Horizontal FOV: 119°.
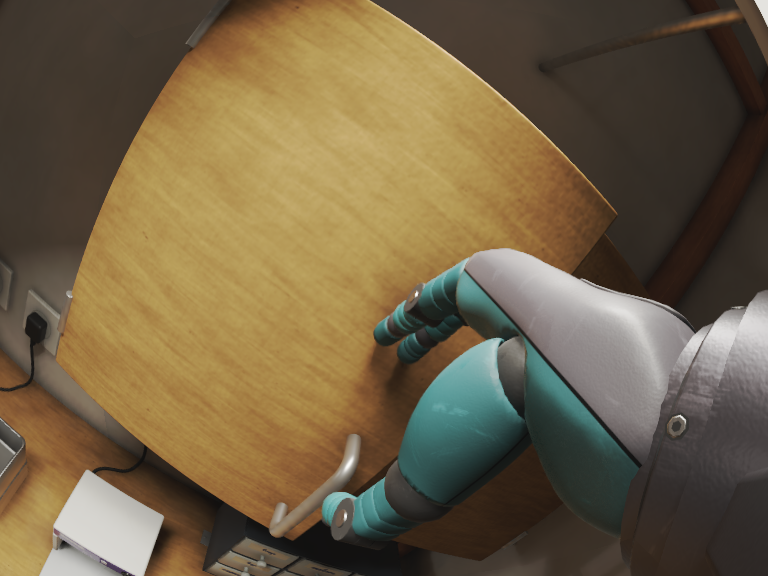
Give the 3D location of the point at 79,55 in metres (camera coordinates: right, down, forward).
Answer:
(-0.394, -0.300, 0.292)

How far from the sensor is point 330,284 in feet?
0.672

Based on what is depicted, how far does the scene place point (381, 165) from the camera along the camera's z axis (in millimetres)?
187

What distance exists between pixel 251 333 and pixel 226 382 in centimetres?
4.3

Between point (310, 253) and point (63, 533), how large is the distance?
0.469 metres

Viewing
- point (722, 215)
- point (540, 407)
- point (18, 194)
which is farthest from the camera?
point (722, 215)

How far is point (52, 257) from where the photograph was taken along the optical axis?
0.380m

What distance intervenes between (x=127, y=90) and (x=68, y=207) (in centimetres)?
17.8

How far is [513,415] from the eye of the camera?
0.244ft

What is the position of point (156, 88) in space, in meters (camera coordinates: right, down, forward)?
(-0.266, -0.233, 0.330)

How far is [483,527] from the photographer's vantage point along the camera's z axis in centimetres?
35.0

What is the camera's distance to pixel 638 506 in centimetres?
4.0

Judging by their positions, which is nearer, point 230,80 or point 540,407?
point 540,407

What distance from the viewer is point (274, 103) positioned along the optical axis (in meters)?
0.179

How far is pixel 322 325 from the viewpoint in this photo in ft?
0.693

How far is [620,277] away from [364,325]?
0.205m

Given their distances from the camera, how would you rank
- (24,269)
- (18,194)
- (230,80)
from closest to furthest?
(230,80) < (18,194) < (24,269)

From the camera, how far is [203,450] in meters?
0.242

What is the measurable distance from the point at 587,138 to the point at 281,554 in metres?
0.690

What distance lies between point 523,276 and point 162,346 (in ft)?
0.758

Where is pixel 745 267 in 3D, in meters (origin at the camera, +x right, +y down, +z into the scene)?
(0.538, -0.031, 0.361)

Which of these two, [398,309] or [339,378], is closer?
[398,309]

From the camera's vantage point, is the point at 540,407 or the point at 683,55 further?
the point at 683,55
